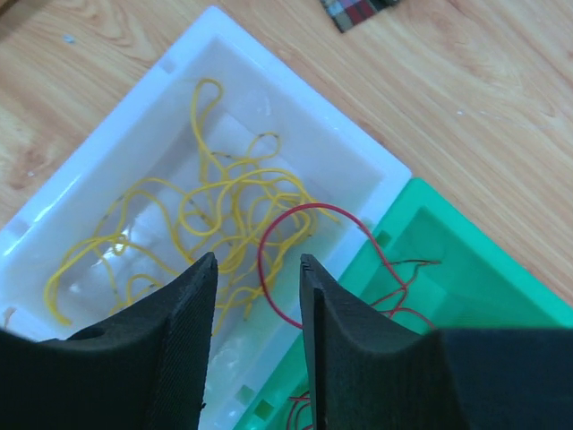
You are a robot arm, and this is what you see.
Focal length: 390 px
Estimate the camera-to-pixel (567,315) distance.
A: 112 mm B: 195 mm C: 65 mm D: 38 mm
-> B
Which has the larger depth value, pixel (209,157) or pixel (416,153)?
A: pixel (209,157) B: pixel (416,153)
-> B
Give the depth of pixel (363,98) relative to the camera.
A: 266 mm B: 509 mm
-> A
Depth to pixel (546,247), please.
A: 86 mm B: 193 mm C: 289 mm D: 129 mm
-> C
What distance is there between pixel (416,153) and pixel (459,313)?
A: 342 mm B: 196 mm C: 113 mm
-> C
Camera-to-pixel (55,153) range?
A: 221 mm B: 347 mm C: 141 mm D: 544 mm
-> A
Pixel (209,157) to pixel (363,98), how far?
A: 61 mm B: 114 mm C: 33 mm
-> B
